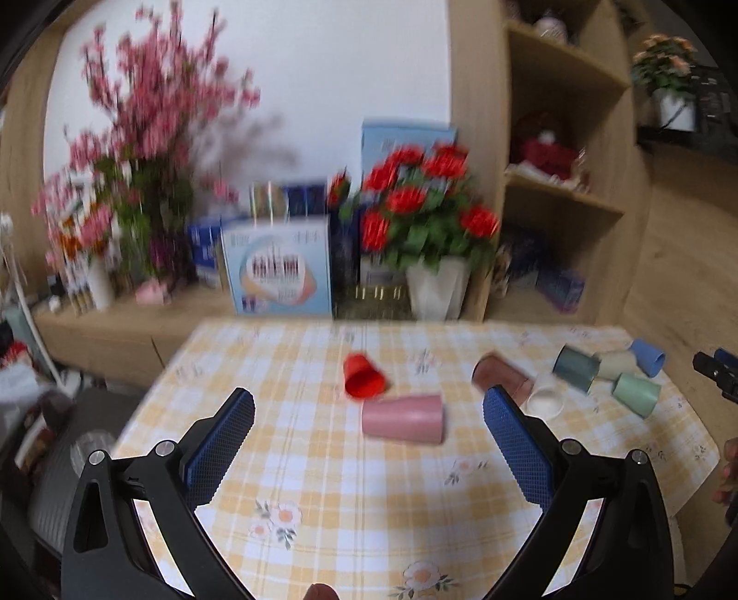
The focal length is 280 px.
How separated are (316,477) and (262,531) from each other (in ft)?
0.342

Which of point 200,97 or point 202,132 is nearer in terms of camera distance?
point 200,97

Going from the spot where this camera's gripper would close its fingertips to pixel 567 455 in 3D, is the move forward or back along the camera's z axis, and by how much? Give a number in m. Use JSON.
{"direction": "back", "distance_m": 0.070}

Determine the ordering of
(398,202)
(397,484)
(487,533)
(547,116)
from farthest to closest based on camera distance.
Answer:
(547,116) > (398,202) > (397,484) > (487,533)

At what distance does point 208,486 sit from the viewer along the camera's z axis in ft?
0.215

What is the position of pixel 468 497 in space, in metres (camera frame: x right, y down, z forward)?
(0.127, 0.239, 0.281)

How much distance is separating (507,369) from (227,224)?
864mm

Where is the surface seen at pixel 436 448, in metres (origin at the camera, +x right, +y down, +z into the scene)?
(0.097, 0.199, 0.357)

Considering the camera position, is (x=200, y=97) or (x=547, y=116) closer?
(x=200, y=97)

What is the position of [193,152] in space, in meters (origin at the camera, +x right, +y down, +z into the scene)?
(-0.621, -0.553, 0.763)

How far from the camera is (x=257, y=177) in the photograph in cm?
82.6

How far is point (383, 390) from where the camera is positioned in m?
0.460

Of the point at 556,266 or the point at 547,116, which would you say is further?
the point at 556,266

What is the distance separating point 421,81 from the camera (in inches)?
26.24

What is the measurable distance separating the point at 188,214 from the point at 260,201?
406mm

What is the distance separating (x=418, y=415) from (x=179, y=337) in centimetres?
64.3

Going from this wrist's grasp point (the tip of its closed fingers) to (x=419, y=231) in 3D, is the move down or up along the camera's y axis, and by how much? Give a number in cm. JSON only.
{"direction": "up", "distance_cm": 16.7}

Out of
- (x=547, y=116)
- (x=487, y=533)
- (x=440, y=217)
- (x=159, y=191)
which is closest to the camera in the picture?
(x=487, y=533)

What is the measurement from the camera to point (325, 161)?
0.807 metres

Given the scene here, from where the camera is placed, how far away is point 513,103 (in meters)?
0.649

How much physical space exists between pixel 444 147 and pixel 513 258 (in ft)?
1.667

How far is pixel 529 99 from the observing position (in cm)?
63.2

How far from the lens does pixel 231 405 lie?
0.300 ft

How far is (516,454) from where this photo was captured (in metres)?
0.079

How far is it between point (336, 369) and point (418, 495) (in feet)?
0.903

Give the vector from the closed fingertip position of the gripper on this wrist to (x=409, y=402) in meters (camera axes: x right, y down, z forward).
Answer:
(0.056, 0.090, 0.223)

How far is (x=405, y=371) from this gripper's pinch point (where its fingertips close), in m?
0.390
